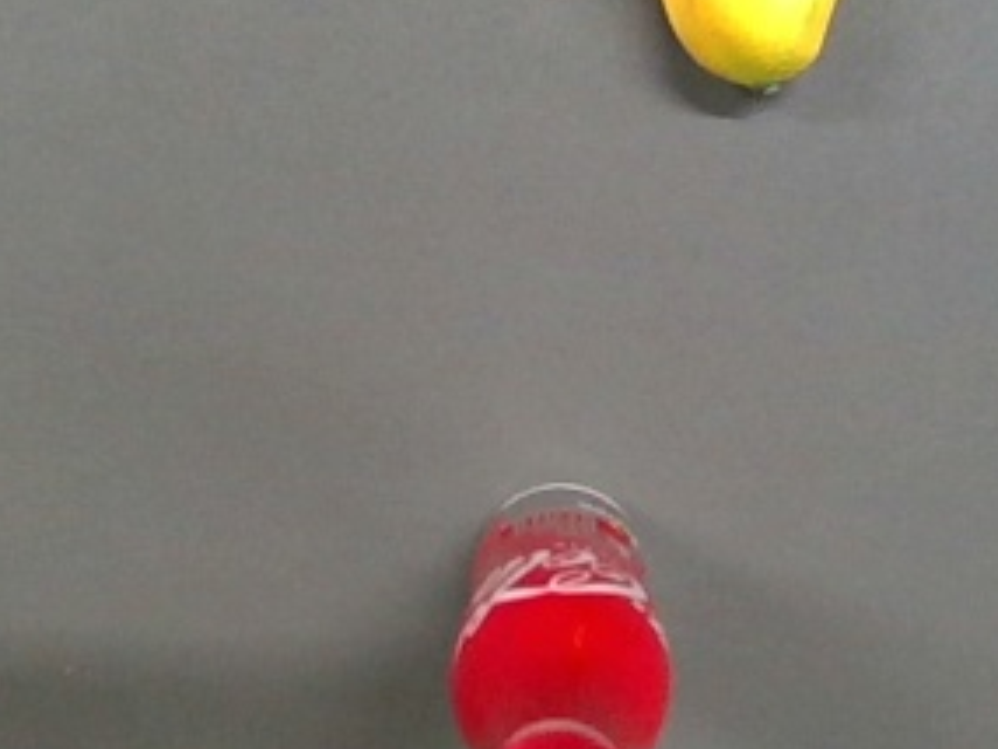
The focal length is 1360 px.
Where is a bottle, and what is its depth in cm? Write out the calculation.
Location: (562, 673)
Edges: (453, 694), (670, 694)
Apparent size = 670 − 453 = 217 px
True size ≈ 4.9 cm
Depth = focal length × true size / apparent size = 1360 × 4.9 / 217 = 30.7 cm
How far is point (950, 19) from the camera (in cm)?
38.9
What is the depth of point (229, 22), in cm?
39.3
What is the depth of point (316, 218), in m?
0.404
